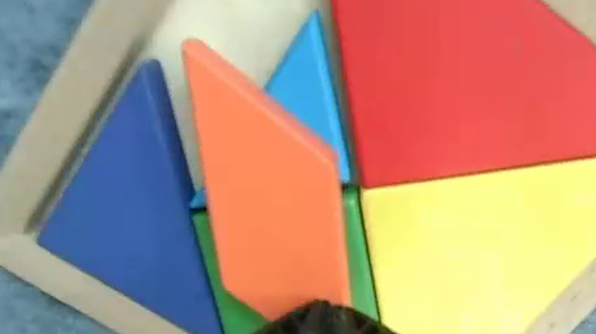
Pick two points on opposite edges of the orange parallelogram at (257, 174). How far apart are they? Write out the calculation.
Physical size ~ 2.7 cm
Endpoints: (204, 183), (335, 162)
Apparent size = sqrt((335 - 204)**2 + (183 - 162)**2) = 133 px
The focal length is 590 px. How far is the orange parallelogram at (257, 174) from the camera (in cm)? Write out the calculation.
Distance = focal length * physical size / apparent size = 590 * 2.7 / 133 = 12.0 cm
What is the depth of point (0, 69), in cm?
12.4
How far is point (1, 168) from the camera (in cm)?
13.2
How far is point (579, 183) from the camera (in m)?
0.121
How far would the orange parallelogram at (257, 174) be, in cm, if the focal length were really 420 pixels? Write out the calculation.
Distance = focal length * physical size / apparent size = 420 * 2.7 / 133 = 8.5 cm
